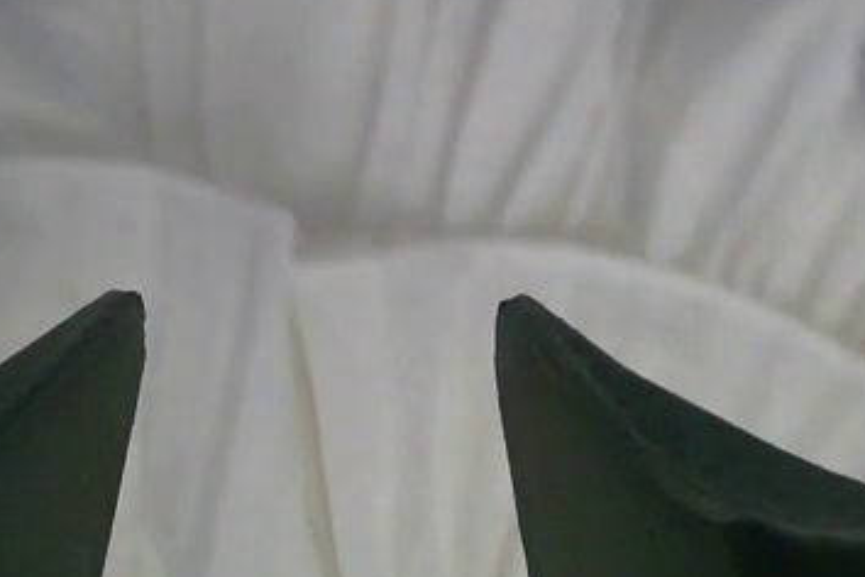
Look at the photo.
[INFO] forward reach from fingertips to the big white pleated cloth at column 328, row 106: 0.11 meters.
